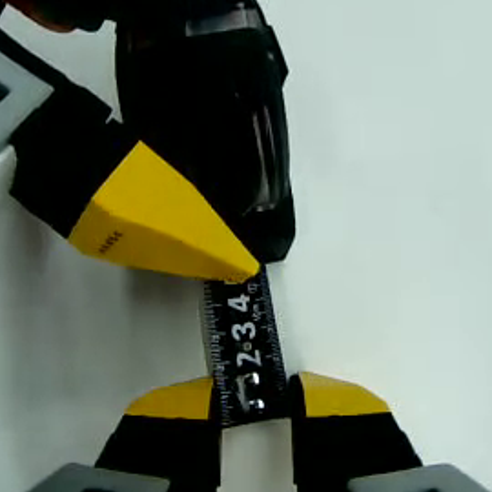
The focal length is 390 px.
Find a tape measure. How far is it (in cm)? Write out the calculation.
Pixel: (241, 336)
Opposite edges: (208, 354), (277, 341)
Size in pixels = sqrt((277 - 208)**2 + (354 - 341)**2) = 70 px
True size ~ 2.2 cm
Depth = focal length * true size / size in pixels = 390 * 2.2 / 70 = 12.3 cm
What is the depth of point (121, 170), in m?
0.082
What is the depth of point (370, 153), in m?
0.166
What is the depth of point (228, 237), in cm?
9.6
